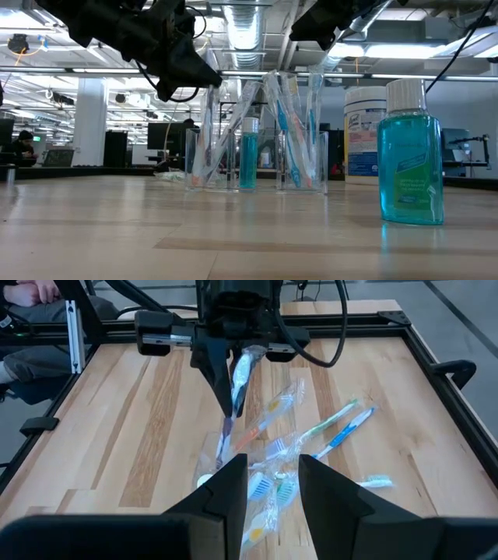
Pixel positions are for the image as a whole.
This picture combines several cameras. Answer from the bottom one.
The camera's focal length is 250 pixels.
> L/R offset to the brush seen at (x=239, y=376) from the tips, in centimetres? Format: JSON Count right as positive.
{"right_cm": -2.0}
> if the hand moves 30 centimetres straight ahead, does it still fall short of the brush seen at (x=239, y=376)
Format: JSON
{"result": false}
